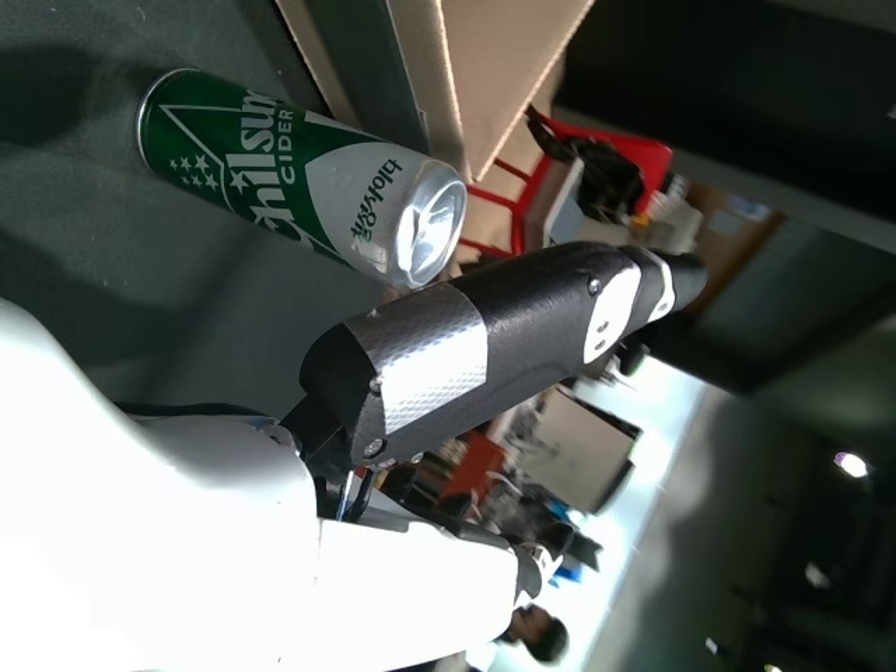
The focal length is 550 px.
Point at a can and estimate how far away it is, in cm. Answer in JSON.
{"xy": [308, 189], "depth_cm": 20.2}
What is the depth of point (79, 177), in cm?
21.3
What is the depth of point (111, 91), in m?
0.209
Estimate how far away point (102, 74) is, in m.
0.204
